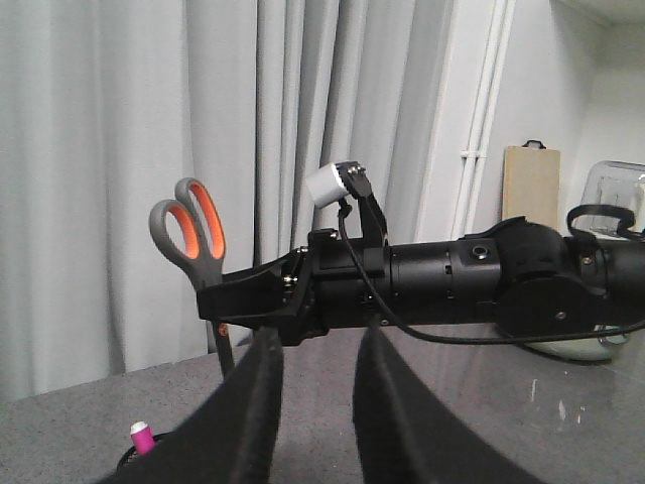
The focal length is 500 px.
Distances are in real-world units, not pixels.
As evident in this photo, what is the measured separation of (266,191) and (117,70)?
28.9 cm

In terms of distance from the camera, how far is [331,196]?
0.31 metres

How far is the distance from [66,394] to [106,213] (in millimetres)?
239

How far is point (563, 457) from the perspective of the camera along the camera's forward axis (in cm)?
65.0

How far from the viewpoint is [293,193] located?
34.48 inches

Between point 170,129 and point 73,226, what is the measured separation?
0.17m

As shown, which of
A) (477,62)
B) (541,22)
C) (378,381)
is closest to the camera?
(378,381)

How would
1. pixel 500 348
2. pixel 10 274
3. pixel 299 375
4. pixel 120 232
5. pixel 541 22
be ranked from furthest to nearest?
pixel 541 22 → pixel 500 348 → pixel 299 375 → pixel 120 232 → pixel 10 274

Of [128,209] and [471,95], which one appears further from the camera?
[471,95]

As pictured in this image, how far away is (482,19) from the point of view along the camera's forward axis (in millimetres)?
1075

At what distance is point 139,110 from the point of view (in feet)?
2.11

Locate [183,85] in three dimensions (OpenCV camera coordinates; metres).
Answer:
(-0.187, -0.184, 0.670)

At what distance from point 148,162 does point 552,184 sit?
1137 mm

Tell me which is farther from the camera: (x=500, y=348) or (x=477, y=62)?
(x=477, y=62)

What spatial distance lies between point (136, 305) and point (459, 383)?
0.51 m

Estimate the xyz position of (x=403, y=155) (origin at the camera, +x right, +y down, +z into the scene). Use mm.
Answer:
(166, -137, 1023)

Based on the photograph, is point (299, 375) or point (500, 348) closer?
point (299, 375)

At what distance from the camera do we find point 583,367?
0.91m

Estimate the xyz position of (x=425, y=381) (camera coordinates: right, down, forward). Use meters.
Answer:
(0.018, 0.028, 0.088)

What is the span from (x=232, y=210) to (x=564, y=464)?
1.916 feet

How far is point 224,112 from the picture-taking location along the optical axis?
2.490 feet

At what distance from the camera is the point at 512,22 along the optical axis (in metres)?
1.13

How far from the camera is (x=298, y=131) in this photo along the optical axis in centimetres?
85.6
